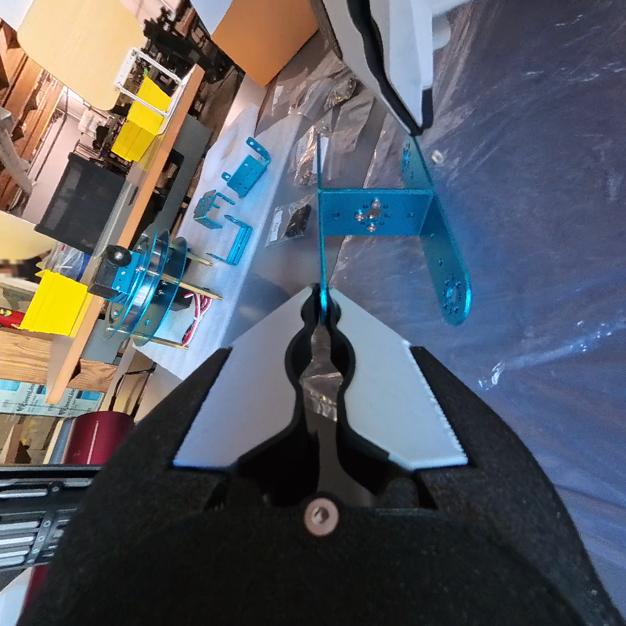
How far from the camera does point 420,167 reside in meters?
0.156

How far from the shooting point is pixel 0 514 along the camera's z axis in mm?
167

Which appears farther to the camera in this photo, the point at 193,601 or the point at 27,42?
the point at 27,42

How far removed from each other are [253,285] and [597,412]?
0.817 ft

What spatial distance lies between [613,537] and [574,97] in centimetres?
16.9

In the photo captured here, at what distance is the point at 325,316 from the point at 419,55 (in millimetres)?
114

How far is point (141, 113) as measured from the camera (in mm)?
1189

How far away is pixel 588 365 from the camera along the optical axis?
10.0 cm

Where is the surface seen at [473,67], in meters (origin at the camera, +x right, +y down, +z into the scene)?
(0.096, -0.145, 0.181)

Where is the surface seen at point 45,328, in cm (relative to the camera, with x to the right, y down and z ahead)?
(-90.1, 5.2, 108.5)

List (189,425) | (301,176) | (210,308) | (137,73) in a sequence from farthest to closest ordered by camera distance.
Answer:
(137,73), (210,308), (301,176), (189,425)

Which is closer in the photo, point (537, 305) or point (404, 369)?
point (404, 369)

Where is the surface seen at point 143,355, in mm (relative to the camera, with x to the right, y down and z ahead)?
(-244, 62, 457)

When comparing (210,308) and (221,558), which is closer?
(221,558)

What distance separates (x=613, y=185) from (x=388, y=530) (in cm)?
14.5

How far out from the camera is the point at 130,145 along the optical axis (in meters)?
1.327

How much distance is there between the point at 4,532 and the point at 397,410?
22.2 centimetres

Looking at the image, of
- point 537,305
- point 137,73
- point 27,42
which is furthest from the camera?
point 137,73

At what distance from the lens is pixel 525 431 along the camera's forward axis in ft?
0.348

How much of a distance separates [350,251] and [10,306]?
264.6 cm

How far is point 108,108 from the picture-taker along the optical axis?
3.333ft

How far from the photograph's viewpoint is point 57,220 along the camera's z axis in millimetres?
1654

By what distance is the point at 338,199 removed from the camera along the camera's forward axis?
150 mm
